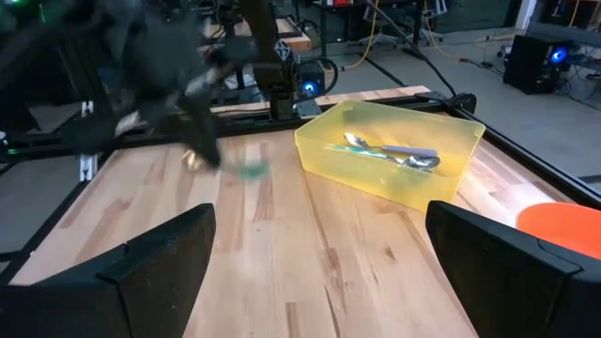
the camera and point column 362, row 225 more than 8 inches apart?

Yes

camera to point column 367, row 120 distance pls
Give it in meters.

I'd estimate 0.607 meters.

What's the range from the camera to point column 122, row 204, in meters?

Roughly 0.474 meters.

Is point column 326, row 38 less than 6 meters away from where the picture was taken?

Yes

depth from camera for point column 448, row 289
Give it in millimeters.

Point column 448, row 289 sits about 314 millimeters away.

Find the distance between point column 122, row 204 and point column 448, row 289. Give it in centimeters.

Around 46.2 centimeters.

